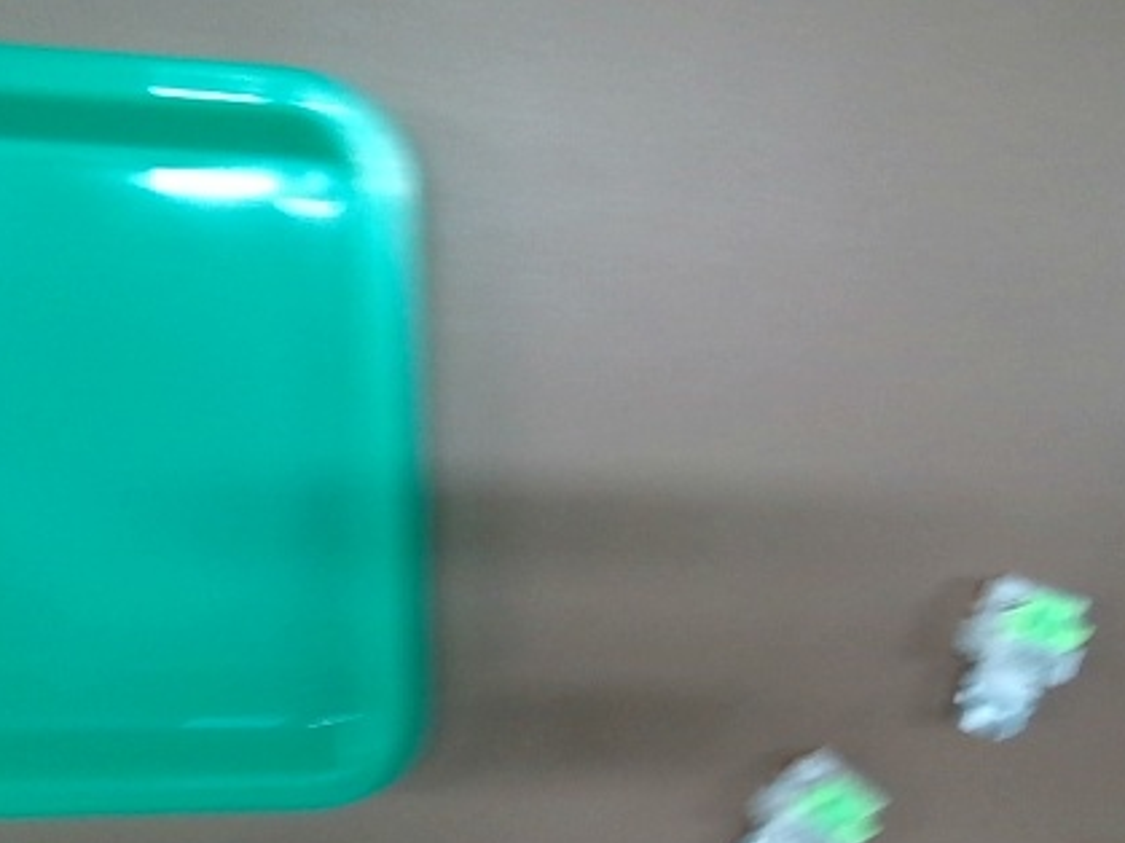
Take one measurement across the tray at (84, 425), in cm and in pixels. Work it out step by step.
Actual size ~ 27.0 cm
Edges: (120, 55), (120, 814)
Size in pixels = 814 - 55 = 759 px
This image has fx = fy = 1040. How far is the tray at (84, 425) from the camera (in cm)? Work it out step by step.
Depth = focal length * actual size / size in pixels = 1040 * 27.0 / 759 = 37.0 cm
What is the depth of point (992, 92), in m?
0.404
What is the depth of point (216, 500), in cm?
39.7
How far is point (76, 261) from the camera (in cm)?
37.2
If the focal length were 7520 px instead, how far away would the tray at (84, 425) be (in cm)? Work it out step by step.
Depth = focal length * actual size / size in pixels = 7520 * 27.0 / 759 = 267.5 cm
